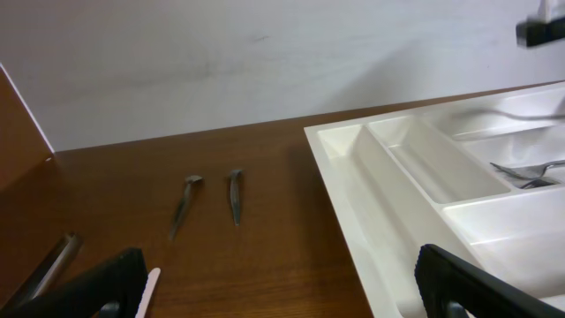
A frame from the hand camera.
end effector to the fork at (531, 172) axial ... 24.4 cm
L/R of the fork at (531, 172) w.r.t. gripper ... right
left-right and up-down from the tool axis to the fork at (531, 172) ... right: 31.2 cm, then down: 10.0 cm
